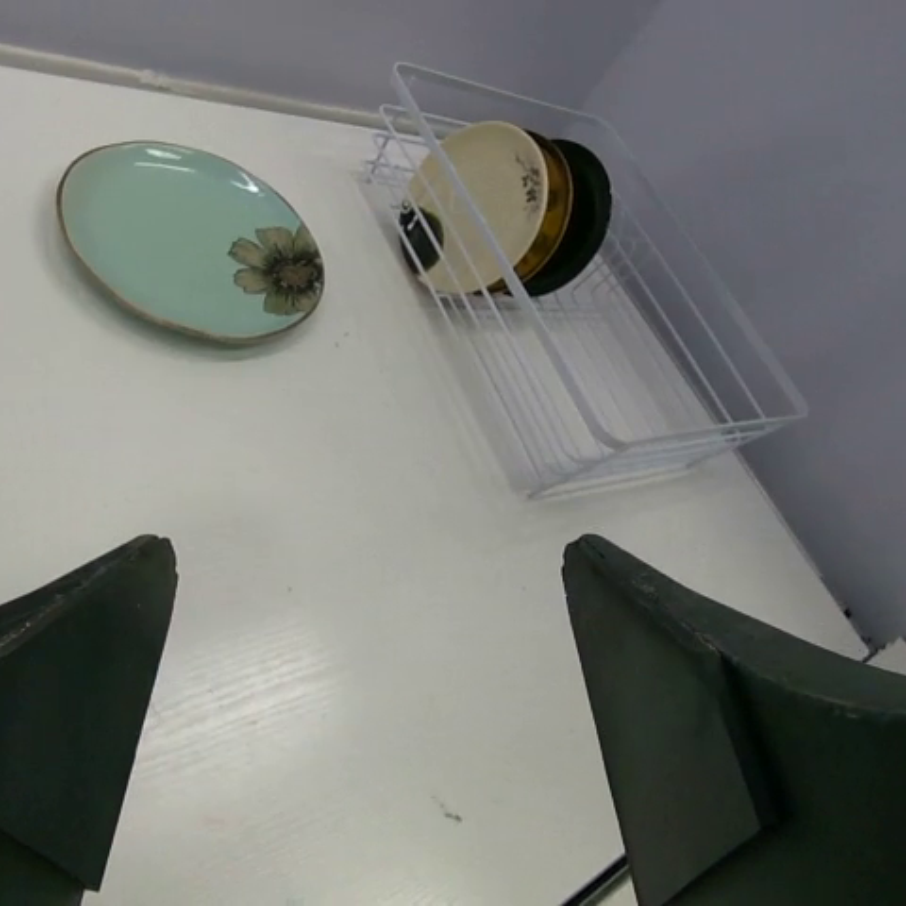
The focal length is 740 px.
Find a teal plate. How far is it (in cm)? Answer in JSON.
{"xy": [193, 244], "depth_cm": 55.4}
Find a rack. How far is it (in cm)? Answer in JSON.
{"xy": [629, 376], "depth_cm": 77.8}
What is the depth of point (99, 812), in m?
0.11
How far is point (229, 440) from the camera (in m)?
0.48
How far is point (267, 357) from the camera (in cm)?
53.6
